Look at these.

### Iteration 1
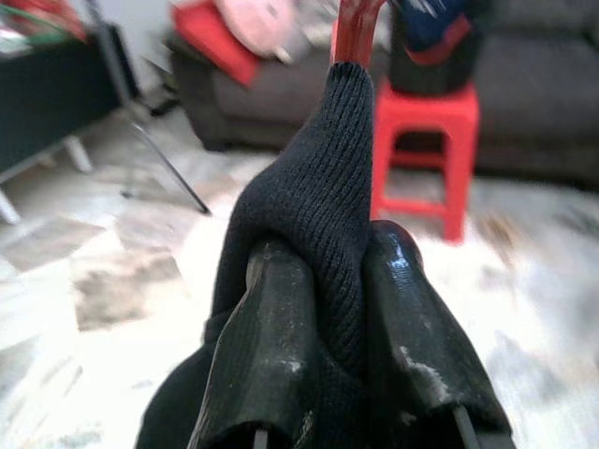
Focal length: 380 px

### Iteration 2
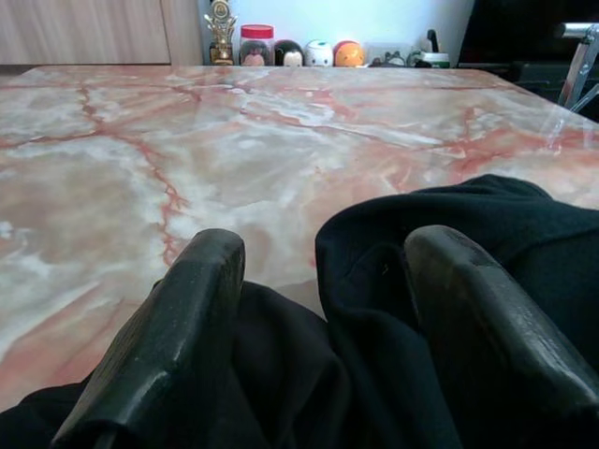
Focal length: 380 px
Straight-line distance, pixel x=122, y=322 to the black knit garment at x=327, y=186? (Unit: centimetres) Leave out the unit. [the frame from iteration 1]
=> 112.3
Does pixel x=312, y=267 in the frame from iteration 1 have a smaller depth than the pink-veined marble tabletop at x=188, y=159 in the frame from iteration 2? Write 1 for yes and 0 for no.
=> 1
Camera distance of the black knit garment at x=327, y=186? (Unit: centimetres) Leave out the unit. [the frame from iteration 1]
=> 7.8
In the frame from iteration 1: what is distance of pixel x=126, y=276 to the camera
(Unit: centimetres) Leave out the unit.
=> 117.6
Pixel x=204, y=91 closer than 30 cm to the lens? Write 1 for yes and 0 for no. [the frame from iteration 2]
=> 0
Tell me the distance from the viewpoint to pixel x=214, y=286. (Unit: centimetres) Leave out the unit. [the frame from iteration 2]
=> 7.0
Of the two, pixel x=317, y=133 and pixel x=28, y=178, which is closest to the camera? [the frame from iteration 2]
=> pixel x=28, y=178
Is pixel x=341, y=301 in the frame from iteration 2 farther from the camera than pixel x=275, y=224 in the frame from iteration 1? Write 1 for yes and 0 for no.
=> 1
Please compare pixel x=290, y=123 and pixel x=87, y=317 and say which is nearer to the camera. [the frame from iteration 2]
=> pixel x=87, y=317
